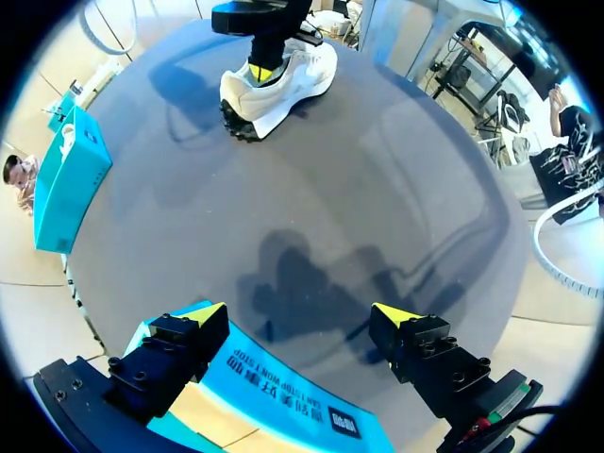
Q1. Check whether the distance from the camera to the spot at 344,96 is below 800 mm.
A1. Yes

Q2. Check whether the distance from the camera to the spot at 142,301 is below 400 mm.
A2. Yes

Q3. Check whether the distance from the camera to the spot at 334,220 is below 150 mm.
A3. No

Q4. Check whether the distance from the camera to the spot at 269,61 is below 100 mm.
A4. No

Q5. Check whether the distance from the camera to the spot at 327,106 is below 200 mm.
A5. No

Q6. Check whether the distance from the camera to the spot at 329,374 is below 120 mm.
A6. No

